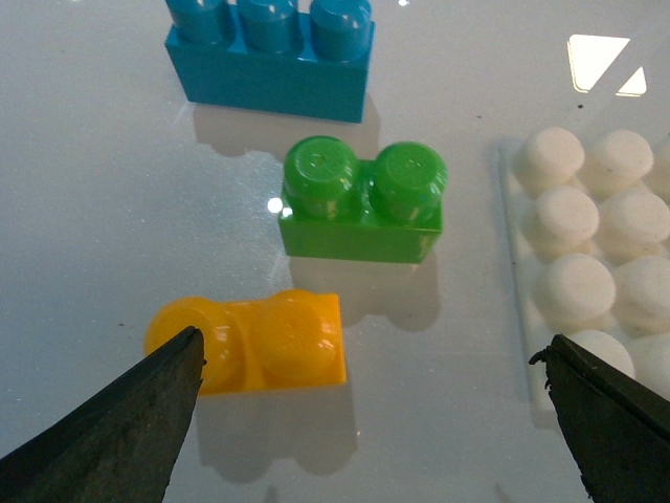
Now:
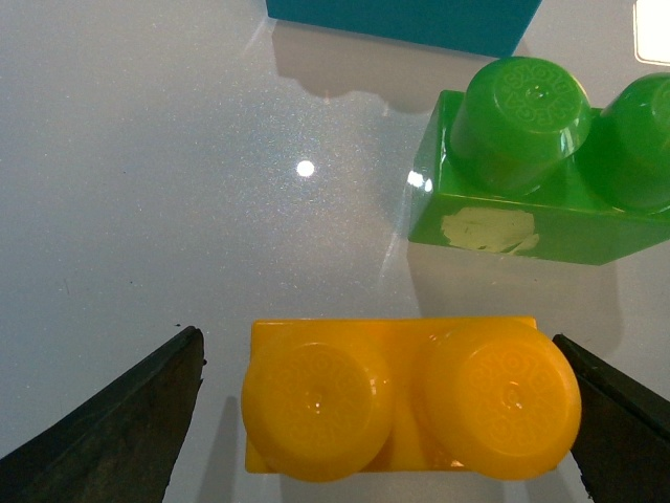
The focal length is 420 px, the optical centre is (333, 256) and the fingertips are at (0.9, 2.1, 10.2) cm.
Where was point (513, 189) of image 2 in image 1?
[322, 215]
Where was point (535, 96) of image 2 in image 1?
[318, 160]
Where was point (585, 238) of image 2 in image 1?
[391, 244]
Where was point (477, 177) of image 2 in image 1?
[304, 208]
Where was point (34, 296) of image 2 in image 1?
out of view
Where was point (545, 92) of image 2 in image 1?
[325, 157]
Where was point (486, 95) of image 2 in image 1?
[292, 161]
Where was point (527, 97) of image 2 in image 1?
[313, 161]
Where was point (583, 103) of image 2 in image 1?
[350, 161]
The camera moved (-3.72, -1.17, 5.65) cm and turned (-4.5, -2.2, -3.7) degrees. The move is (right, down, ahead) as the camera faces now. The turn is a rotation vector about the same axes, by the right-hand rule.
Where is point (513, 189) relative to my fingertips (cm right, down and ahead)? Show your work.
Match in image 1: (322, 215)
Lens distortion: small
Without the rotation = (322, 215) rotated by (4.5, 2.2, 3.7) degrees = (342, 181)
Parallax in x = 342 - 513 = -171 px
Pixels from centre = 342 - 333 = 9 px
Depth = (focal length · move right - pixels from centre · move ahead) / parallax = (420 · (-3.72) - 9 · 5.65) / (-171) = (-1562.4 - 50.85) / (-171) = -1613.25 / (-171) = 9.4 cm
Right of the camera = (x - centre x) · depth / focal length = (513 - 333) · 9.4 / 420 = 4.0 cm
Down from the camera = (y - centre y) · depth / focal length = (189 - 256) · 9.4 / 420 = -1.5 cm
From the fingertips = (right, down, depth) - fingertips = (4.0, -1.5, 9.4) - (0.9, 2.1, 10.2) = (3.1, -3.6, -0.8) cm
Between the fingers? no
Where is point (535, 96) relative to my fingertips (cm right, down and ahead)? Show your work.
Match in image 1: (318, 160)
Lens distortion: small
Without the rotation = (318, 160) rotated by (4.5, 2.2, 3.7) degrees = (341, 124)
Parallax in x = 341 - 535 = -194 px
Pixels from centre = 341 - 333 = 8 px
Depth = (focal length · move right - pixels from centre · move ahead) / parallax = (420 · (-3.72) - 8 · 5.65) / (-194) = (-1562.4 - 45.2) / (-194) = -1607.6 / (-194) = 8.3 cm
Right of the camera = (x - centre x) · depth / focal length = (535 - 333) · 8.3 / 420 = 4.0 cm
Down from the camera = (y - centre y) · depth / focal length = (96 - 256) · 8.3 / 420 = -3.2 cm
From the fingertips = (right, down, depth) - fingertips = (4.0, -3.2, 8.3) - (0.9, 2.1, 10.2) = (3.1, -5.3, -1.9) cm
Between the fingers? no
